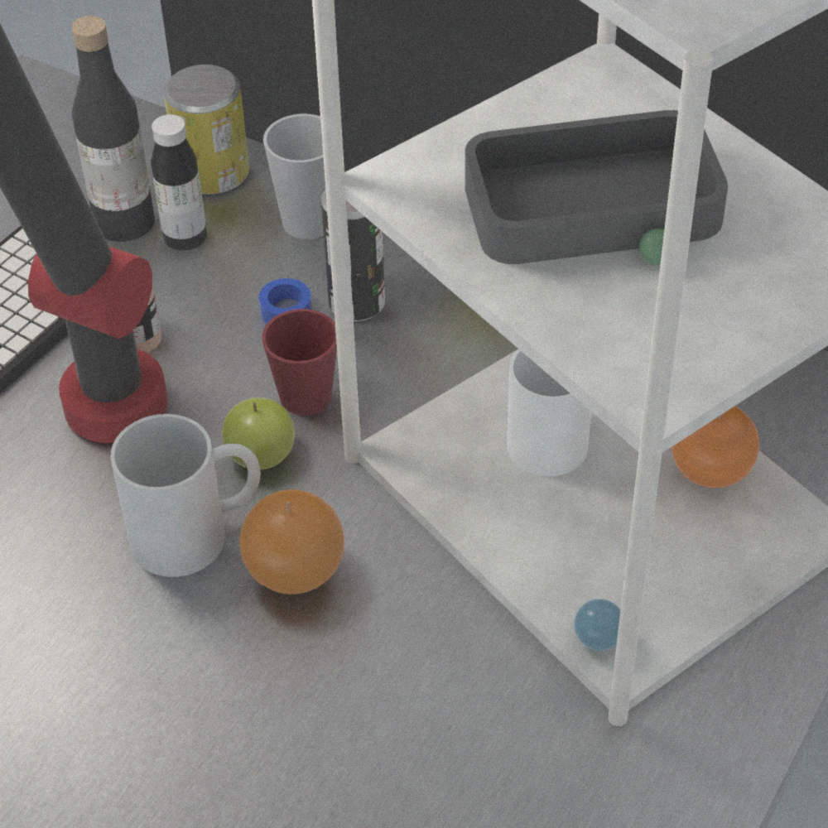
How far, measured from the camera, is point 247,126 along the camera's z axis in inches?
88.00

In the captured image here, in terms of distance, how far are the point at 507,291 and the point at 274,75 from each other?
39.39 inches

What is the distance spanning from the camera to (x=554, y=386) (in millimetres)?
1524

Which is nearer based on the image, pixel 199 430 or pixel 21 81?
pixel 21 81

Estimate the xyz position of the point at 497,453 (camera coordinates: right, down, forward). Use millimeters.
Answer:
(71, 34, 1528)

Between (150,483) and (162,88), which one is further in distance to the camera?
(162,88)

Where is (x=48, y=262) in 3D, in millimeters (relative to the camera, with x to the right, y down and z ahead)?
(-289, -119, 1409)

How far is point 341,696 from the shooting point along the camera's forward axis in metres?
1.381

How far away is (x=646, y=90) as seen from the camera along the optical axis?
4.511 ft

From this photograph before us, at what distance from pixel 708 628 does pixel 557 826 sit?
0.208m

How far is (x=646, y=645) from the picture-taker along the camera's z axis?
1.392m

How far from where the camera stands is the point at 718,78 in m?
1.808

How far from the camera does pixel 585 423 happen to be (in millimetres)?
1483

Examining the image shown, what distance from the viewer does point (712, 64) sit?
90.8 cm

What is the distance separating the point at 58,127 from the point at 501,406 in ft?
1.996

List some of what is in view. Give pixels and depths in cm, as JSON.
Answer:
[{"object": "cup", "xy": [301, 344], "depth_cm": 158.2}]

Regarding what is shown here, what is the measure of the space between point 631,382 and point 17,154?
47.3 cm

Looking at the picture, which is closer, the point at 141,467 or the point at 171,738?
the point at 171,738
